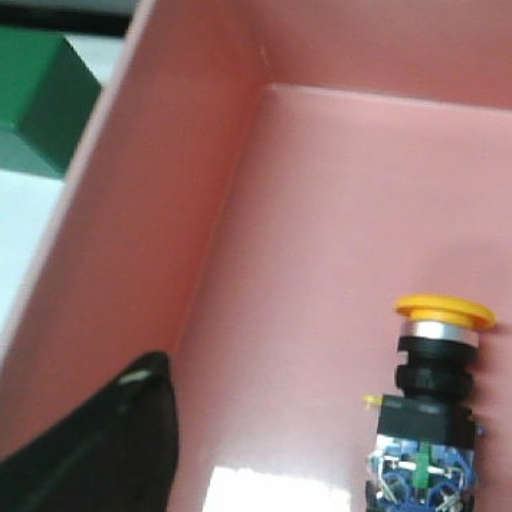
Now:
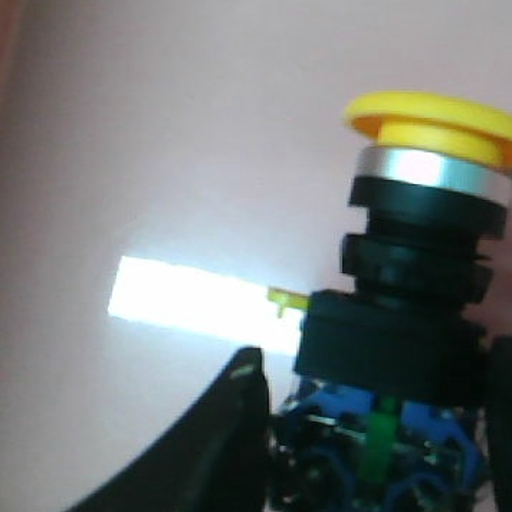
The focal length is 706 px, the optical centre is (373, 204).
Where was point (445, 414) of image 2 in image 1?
[453, 451]
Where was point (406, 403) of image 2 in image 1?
[433, 446]
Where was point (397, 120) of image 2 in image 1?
[419, 308]
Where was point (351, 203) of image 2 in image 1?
[399, 350]
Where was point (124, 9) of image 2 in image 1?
[261, 246]
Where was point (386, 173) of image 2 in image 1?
[415, 334]
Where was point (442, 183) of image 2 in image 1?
[443, 337]
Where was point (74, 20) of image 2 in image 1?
[232, 254]
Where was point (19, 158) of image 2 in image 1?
[200, 337]
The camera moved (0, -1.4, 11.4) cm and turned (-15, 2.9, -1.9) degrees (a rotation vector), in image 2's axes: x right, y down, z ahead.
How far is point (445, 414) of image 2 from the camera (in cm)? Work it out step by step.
Same point in image 1: (453, 451)
Lens distortion: small
Without the rotation = (453, 451) rotated by (15, -2.9, 1.9) degrees = (409, 258)
Shift in y = 258 - 414 = -156 px
Pixels from centre = 258 - 204 = 54 px
Depth = (focal length × move down - pixels from centre × move ahead) / shift = (706 × (-1.4) - 54 × 11.4) / (-156) = (-988.4 - 615.6) / (-156) = -1604 / (-156) = 10.3 cm
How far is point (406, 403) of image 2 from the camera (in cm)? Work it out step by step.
Same point in image 1: (433, 446)
Lens distortion: small
Without the rotation = (433, 446) rotated by (15, -2.9, 1.9) degrees = (390, 253)
Shift in y = 253 - 403 = -150 px
Pixels from centre = 253 - 204 = 49 px
Depth = (focal length × move down - pixels from centre × move ahead) / shift = (706 × (-1.4) - 49 × 11.4) / (-150) = (-988.4 - 558.6) / (-150) = -1547 / (-150) = 10.3 cm
